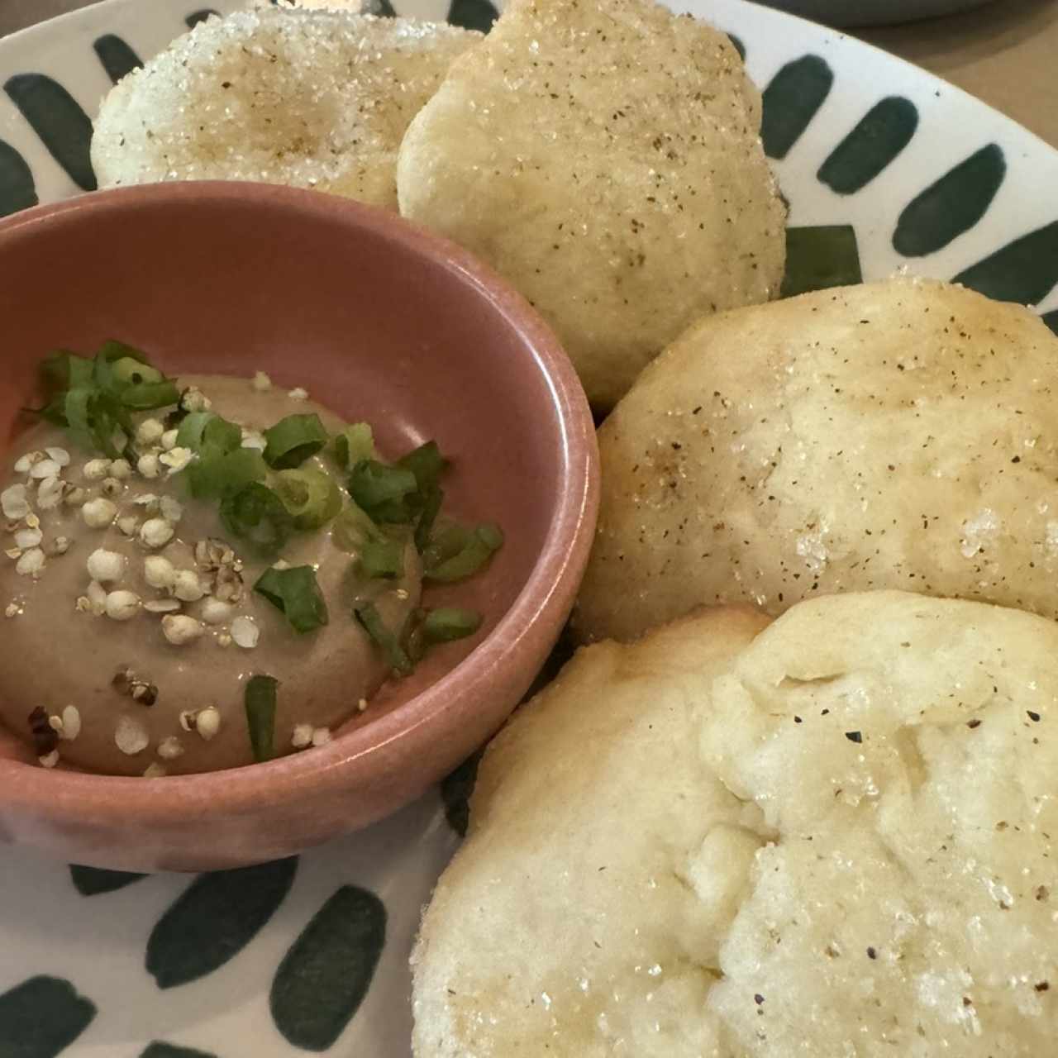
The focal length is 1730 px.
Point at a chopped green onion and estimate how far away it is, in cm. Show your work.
Pixel: (261, 715)
Edge pixels: (259, 676), (261, 762)
Apparent size = √((261 - 259)² + (762 - 676)²) = 86 px
Actual size ≈ 1.2 cm
Distance = focal length · actual size / apparent size = 1730 · 1.2 / 86 = 24.1 cm
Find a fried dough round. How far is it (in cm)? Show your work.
Pixel: (276, 102)
Edge pixels: (95, 135), (479, 36)
Apparent size = √((479 - 95)² + (135 - 36)²) = 397 px
Actual size ≈ 7.1 cm
Distance = focal length · actual size / apparent size = 1730 · 7.1 / 397 = 30.9 cm
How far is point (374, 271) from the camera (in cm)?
28.4
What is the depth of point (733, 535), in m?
0.256
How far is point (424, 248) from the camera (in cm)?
27.5
